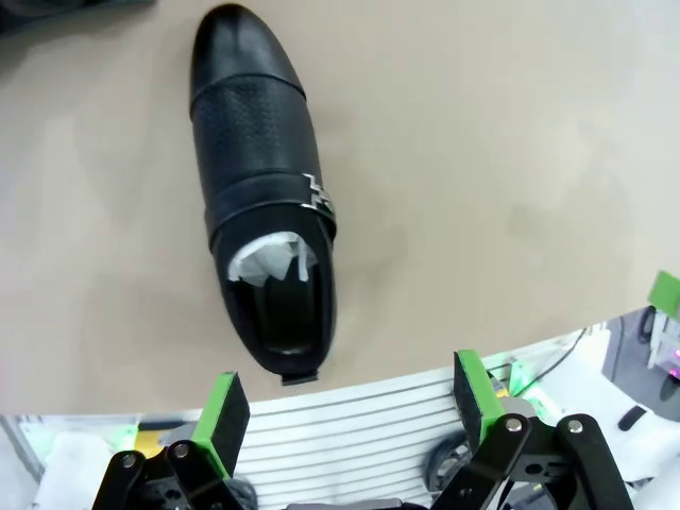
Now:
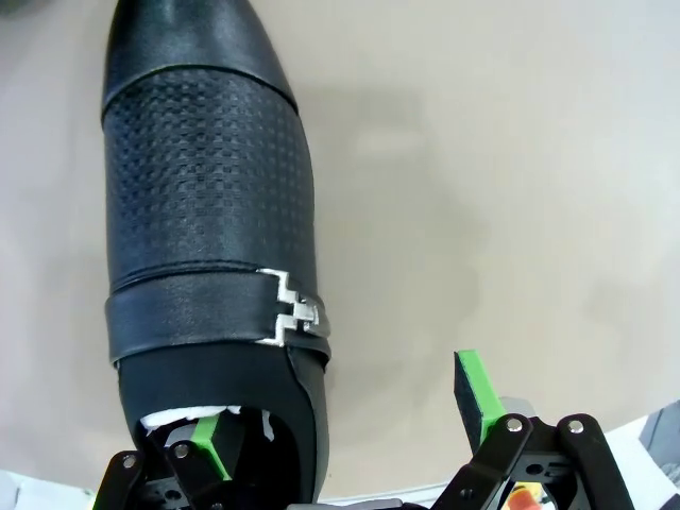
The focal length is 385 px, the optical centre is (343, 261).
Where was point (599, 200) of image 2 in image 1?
[506, 147]
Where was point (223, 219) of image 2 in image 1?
[273, 150]
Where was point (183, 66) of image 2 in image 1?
[241, 74]
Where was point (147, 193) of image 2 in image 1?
[227, 142]
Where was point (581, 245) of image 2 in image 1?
[497, 179]
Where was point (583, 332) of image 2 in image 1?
[512, 244]
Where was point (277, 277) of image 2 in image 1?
[309, 177]
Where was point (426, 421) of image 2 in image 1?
[402, 314]
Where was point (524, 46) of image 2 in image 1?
[440, 51]
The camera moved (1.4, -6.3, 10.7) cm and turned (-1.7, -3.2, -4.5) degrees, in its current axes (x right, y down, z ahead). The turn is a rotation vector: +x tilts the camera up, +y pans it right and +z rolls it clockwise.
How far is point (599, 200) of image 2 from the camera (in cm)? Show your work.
Match in image 1: (506, 147)
Lens distortion: too large to triangulate
Depth ≈ 20.3 cm
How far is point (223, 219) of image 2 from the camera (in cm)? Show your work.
Match in image 1: (273, 150)
Lens distortion: small
With the camera's turn undone = (273, 150) rotated by (1.7, 3.2, 4.5) degrees = (304, 134)
Disparity in y = 134 − 219 = -85 px
Pixels from centre = 134 − 261 = -127 px
Depth = (focal length × move down − pixels from centre × move ahead) / disparity = (385 × (-6.3) − (-127) × 10.7) / (-85) = (-2425.5 − (-1358.9)) / (-85) = -1066.6 / (-85) = 12.5 cm
